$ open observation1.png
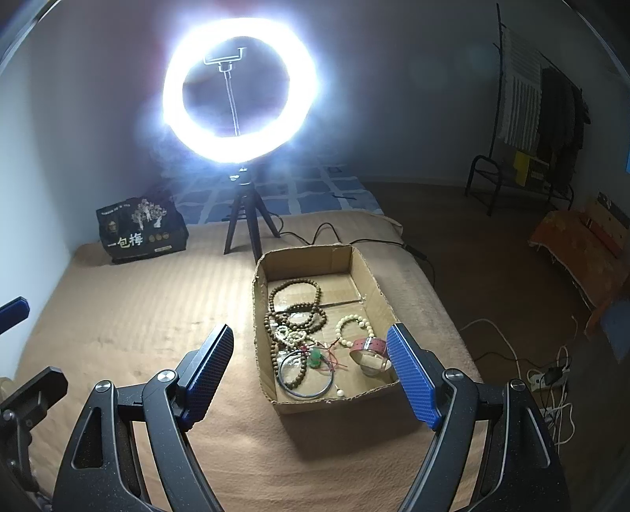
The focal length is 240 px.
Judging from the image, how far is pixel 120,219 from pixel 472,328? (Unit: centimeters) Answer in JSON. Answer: {"answer_cm": 111.7}
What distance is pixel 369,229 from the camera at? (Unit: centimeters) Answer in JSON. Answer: {"answer_cm": 58.8}
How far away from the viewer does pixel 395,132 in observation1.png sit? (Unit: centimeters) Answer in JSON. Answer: {"answer_cm": 150.9}
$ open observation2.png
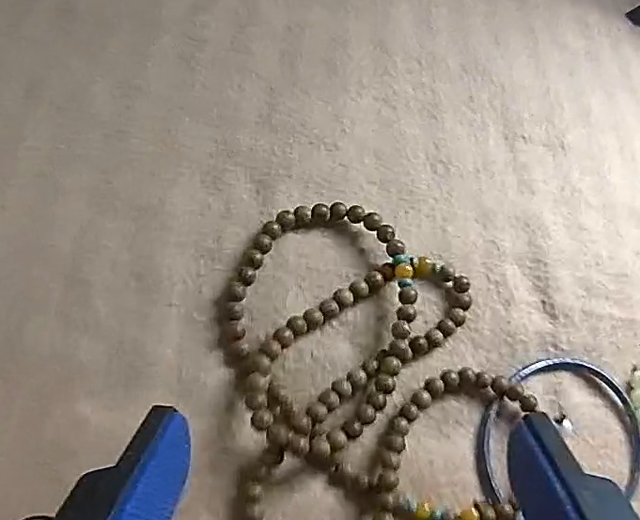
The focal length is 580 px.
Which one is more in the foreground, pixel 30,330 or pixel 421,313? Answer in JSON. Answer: {"answer": "pixel 30,330"}
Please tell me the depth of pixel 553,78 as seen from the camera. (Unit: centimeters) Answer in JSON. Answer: {"answer_cm": 27.2}
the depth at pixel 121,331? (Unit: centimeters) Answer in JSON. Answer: {"answer_cm": 18.1}
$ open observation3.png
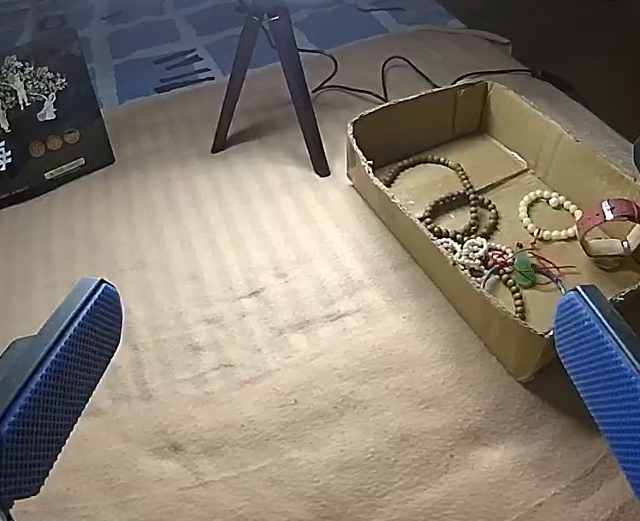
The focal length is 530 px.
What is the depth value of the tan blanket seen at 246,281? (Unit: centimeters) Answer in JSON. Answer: {"answer_cm": 42.0}
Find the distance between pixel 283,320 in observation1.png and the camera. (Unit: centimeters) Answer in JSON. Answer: {"answer_cm": 35.9}
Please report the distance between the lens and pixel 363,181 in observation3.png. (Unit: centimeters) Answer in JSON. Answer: {"answer_cm": 43.7}
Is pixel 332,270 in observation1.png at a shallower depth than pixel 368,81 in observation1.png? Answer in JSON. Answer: {"answer": true}
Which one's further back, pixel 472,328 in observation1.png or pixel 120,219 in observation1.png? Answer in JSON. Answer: {"answer": "pixel 472,328 in observation1.png"}
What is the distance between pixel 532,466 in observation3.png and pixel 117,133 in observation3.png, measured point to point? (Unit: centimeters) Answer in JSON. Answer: {"answer_cm": 53.1}
